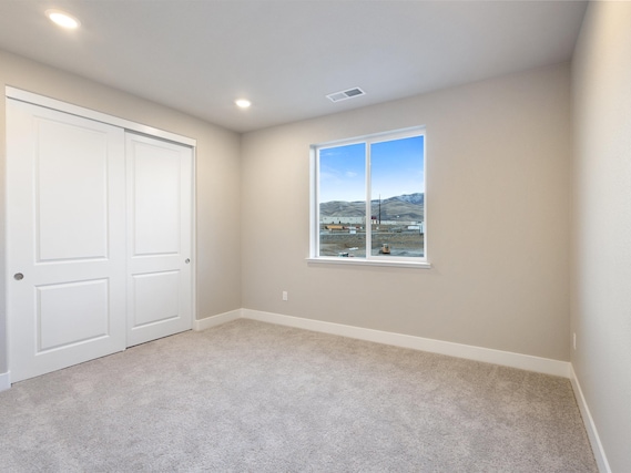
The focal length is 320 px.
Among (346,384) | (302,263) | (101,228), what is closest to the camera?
(346,384)

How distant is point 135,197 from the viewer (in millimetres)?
3597

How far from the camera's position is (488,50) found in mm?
2505

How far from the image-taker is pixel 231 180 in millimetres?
4627

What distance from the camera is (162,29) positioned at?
2348 mm

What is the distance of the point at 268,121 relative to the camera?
4216mm

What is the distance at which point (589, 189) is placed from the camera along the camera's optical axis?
1.94m

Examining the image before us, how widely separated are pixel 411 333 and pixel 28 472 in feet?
9.89

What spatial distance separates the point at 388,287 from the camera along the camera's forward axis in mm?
3544

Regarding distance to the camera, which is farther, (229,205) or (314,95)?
(229,205)

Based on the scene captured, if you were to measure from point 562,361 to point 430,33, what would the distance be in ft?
9.33

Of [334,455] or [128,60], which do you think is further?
[128,60]

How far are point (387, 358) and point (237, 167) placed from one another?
10.7 ft

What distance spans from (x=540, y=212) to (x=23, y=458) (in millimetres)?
3924

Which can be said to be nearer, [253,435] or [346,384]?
[253,435]

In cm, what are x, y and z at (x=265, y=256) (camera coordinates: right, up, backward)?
(-69, -28, -454)

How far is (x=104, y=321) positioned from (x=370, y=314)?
2.76m

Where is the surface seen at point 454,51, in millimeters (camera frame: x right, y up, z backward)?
(1106, 1472, -2529)

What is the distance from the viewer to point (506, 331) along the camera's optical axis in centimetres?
289

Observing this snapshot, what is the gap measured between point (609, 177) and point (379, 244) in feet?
7.92

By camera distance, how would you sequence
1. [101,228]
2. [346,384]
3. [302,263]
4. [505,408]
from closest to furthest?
[505,408]
[346,384]
[101,228]
[302,263]

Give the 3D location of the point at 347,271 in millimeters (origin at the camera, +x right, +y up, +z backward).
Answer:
(391, -426, -3858)

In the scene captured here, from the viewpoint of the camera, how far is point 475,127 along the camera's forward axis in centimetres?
304
